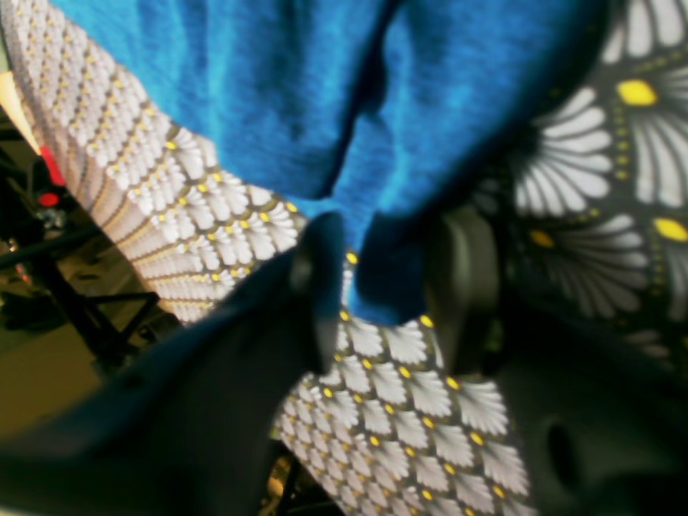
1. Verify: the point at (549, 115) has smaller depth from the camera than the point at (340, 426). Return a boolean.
True
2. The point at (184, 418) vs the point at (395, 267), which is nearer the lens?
It's the point at (184, 418).
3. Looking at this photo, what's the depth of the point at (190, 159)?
I'd say 24.1 cm.
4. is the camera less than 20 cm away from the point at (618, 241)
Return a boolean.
True
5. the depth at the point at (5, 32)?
Looks like 47.3 cm.
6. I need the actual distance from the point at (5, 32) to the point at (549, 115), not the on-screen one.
It's about 60.8 cm.
